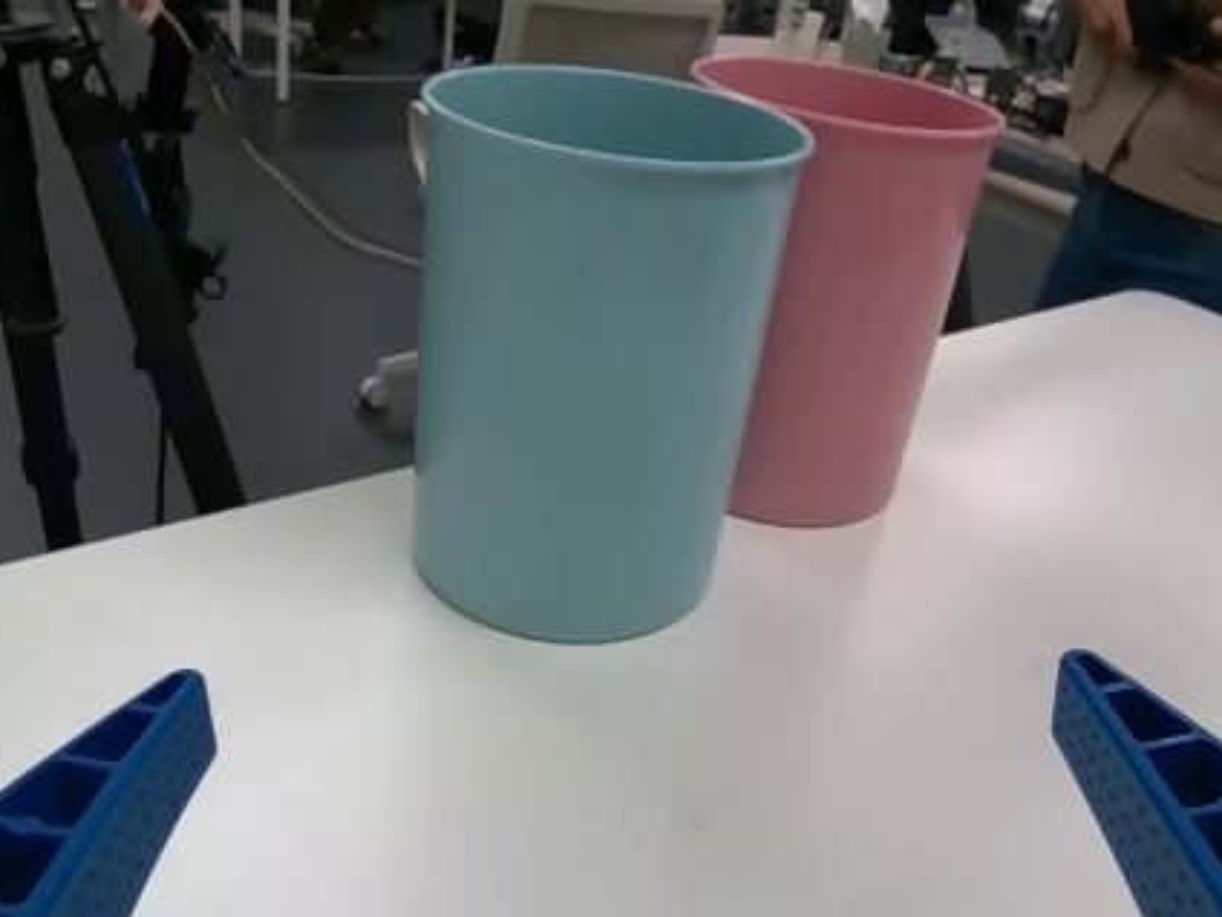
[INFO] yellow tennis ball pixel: not found
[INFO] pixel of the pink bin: 868,281
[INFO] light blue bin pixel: 592,341
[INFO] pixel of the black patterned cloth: not in this picture
